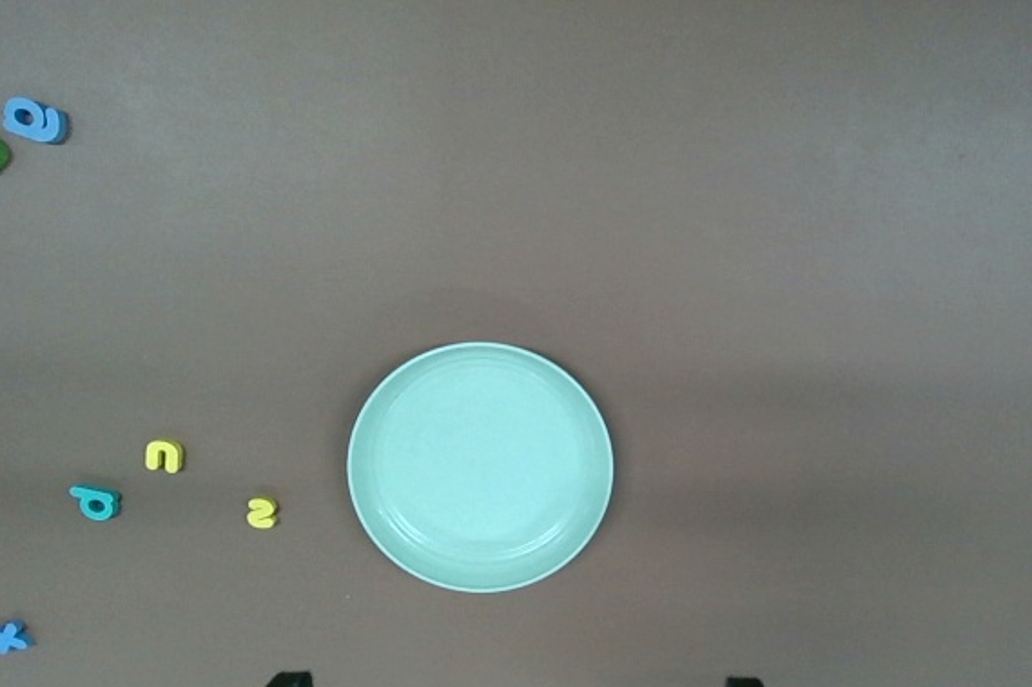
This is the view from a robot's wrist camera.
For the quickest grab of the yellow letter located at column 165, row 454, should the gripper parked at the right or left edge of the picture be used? left
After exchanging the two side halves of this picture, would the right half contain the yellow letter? yes
